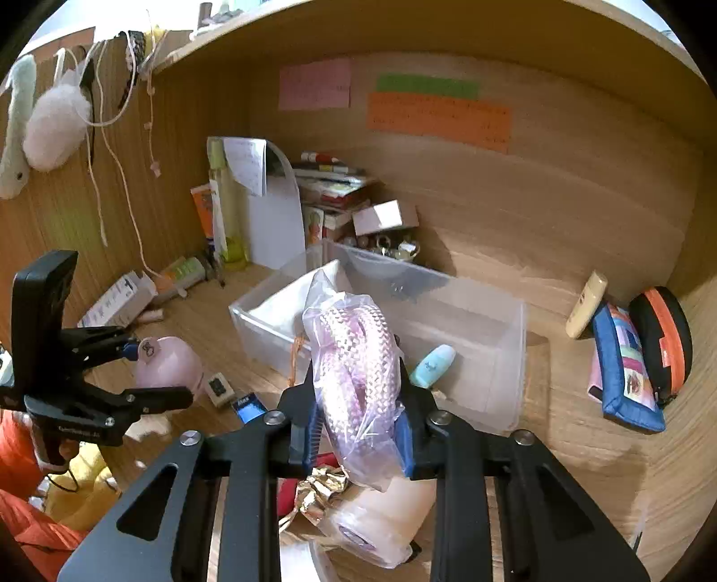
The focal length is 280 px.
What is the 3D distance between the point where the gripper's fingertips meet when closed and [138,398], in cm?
14.8

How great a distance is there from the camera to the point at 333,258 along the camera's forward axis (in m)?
0.356

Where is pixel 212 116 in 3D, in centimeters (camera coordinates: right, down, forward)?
(-25.3, -32.6, 36.9)

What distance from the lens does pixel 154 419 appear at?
0.695 ft

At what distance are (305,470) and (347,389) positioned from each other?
0.032 metres

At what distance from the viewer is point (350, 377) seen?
93mm

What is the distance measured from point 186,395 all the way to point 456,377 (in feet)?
0.837

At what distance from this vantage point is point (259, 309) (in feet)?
0.795

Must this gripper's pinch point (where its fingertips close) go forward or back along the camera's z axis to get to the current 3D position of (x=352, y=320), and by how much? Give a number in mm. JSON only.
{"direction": "back", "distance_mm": 19}

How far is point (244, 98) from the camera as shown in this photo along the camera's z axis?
0.409 metres

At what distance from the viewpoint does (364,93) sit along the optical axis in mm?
329

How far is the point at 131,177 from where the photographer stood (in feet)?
0.940

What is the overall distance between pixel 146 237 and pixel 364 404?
1.491ft

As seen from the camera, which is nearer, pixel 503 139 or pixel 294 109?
pixel 503 139

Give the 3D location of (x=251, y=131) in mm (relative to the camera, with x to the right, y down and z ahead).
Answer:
(-206, -335, 457)

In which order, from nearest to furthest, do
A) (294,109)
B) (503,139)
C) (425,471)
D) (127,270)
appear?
1. (425,471)
2. (503,139)
3. (127,270)
4. (294,109)

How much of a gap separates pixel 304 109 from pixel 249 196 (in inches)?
7.06

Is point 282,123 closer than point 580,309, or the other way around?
point 580,309

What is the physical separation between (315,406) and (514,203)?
0.364 metres

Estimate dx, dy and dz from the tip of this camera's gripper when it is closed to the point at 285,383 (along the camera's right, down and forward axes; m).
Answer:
(-0.071, 0.050, 0.138)

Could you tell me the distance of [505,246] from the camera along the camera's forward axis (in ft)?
1.156

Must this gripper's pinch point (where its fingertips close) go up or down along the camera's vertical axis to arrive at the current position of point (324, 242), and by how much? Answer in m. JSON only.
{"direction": "up", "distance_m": 0.107}

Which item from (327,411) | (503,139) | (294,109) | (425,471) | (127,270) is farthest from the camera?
(294,109)

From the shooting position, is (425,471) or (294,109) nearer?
(425,471)

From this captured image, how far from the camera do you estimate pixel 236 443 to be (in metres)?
0.064

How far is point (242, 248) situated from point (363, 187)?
22.3cm

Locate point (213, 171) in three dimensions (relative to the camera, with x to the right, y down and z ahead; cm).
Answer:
(-20.5, -18.5, 33.8)
